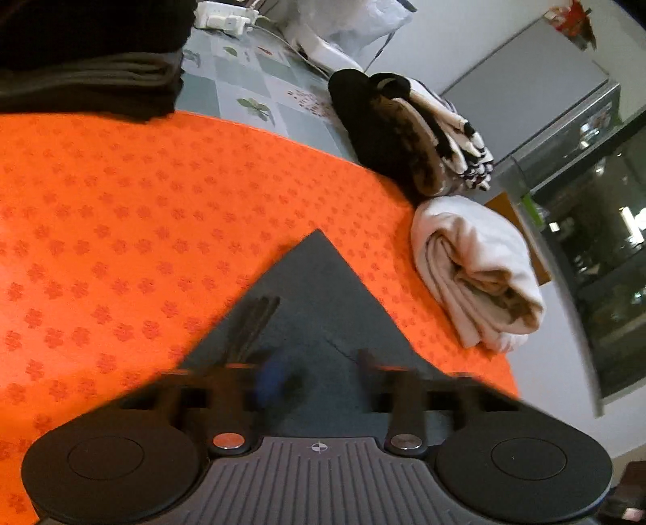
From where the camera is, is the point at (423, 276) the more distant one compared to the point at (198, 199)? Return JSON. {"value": true}
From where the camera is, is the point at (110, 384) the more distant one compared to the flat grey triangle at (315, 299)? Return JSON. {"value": false}
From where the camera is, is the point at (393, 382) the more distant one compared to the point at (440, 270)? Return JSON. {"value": false}
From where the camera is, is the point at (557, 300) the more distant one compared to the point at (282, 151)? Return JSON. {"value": true}
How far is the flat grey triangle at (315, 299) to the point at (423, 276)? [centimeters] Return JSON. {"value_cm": 21.1}
